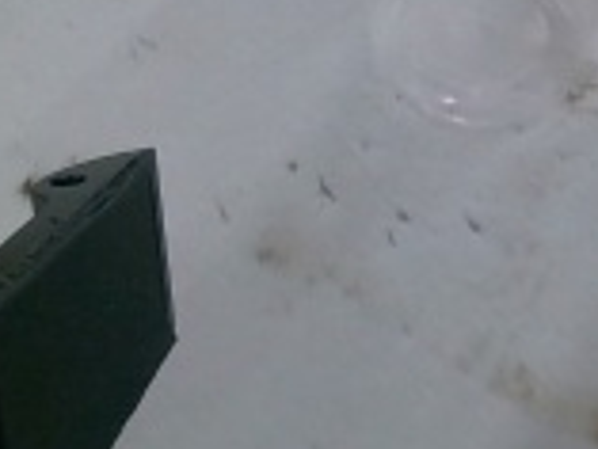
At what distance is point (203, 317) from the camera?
158mm

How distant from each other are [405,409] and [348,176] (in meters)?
0.049

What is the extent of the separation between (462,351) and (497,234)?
2.5 cm

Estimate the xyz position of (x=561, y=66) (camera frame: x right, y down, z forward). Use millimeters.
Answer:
(59, -35, 177)

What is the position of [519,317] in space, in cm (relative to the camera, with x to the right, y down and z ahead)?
(4.1, 1.7, 15.1)

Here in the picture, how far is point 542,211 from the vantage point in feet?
0.529

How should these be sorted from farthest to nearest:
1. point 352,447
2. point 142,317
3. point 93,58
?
1. point 93,58
2. point 352,447
3. point 142,317

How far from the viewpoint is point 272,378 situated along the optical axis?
0.151 metres

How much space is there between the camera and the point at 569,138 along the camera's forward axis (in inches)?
6.63

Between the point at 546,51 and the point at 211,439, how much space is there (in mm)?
108

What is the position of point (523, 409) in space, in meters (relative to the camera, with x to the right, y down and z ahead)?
(0.040, 0.033, 0.144)

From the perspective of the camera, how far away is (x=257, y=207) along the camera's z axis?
168 mm

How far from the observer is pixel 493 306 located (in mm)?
153

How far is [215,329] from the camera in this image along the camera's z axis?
15.7cm

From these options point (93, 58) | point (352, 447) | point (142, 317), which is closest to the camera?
point (142, 317)

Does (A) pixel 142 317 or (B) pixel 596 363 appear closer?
(A) pixel 142 317

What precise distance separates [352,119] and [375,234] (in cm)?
2.8

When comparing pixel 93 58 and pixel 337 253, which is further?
pixel 93 58

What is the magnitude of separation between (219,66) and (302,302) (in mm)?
59

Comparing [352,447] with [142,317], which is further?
[352,447]

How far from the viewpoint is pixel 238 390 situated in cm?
15.1

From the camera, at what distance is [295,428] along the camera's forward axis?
14.7 centimetres
